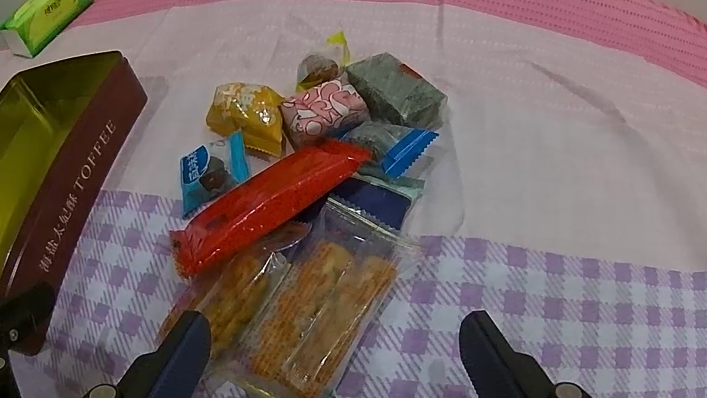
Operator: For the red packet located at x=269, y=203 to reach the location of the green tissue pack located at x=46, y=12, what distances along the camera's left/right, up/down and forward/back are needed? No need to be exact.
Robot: Left by 15 inches, up by 11 inches, forward by 7 inches
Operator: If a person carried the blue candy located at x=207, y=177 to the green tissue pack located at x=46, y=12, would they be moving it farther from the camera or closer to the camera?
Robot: Farther
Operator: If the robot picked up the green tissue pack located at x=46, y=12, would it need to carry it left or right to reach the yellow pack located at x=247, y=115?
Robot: Right
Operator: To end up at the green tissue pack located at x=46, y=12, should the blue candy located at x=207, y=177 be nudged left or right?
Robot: Left
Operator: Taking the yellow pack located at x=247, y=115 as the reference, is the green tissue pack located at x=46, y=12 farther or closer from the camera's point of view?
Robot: Farther
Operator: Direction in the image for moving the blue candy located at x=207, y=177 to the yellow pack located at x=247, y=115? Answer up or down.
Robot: Up
